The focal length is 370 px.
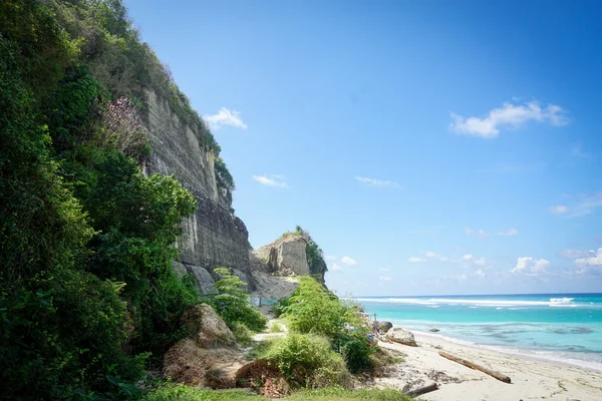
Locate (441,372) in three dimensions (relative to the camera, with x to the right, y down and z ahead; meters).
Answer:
(5.03, 6.13, 13.12)

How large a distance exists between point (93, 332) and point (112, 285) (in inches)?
63.6

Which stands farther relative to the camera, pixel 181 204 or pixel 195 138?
pixel 195 138

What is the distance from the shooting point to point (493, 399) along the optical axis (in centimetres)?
1059

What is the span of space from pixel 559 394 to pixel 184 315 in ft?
39.2

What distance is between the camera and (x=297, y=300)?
14.7 m

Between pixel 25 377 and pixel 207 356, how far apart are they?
5609mm

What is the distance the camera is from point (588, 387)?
1264 cm

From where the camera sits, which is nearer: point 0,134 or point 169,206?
point 0,134

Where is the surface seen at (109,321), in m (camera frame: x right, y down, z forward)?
(-3.51, 2.22, 6.75)

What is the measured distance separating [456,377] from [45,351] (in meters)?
12.3

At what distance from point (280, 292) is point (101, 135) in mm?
27258

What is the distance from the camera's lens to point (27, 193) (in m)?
6.03

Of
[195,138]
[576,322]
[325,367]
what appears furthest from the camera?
[576,322]

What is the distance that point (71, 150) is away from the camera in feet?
41.2

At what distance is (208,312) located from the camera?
1145 cm

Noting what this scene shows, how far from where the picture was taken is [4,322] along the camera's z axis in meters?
4.70

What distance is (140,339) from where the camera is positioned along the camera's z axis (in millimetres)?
10078

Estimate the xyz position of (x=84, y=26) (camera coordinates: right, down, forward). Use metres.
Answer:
(-9.98, -8.04, 16.98)

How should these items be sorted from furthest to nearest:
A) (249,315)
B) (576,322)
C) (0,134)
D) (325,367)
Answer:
(576,322)
(249,315)
(325,367)
(0,134)

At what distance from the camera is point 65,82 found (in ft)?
43.4

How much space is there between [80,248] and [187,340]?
4.20 meters

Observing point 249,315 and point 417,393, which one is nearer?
point 417,393
